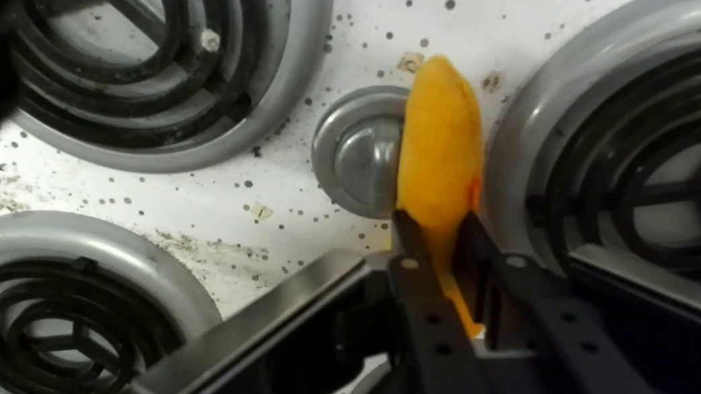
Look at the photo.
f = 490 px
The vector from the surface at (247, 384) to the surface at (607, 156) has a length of 135 millimeters.
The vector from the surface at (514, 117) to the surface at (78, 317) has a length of 198 millimeters.
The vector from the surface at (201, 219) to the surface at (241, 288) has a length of 39 millimeters.
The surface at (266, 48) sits 160 millimeters from the camera.
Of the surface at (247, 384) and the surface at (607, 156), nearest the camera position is the surface at (247, 384).
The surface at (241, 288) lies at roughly 225 millimeters from the camera.
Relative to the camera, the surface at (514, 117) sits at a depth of 167 millimeters.
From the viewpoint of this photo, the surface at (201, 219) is 207 millimeters away.
